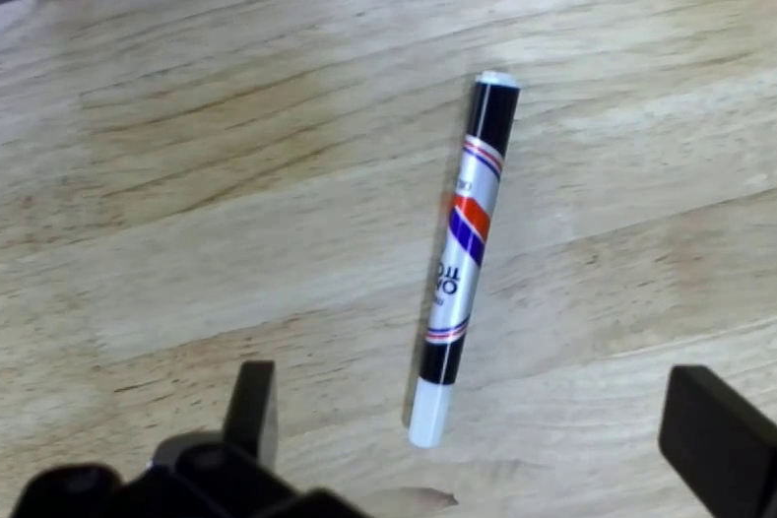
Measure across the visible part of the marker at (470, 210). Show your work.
True span ≈ 14.7 cm
Edge pixels: (419, 446), (500, 73)
Apparent span = √((500 − 419)² + (446 − 73)²) = 382 px
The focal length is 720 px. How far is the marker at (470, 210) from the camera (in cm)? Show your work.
Distance = focal length × true span ÷ apparent span = 720 × 14.7 ÷ 382 = 27.7 cm
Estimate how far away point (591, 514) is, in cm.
31.9
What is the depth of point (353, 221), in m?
0.280
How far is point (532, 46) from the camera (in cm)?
26.3
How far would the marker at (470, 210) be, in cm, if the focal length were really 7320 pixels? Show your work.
Distance = focal length × true span ÷ apparent span = 7320 × 14.7 ÷ 382 = 281.7 cm
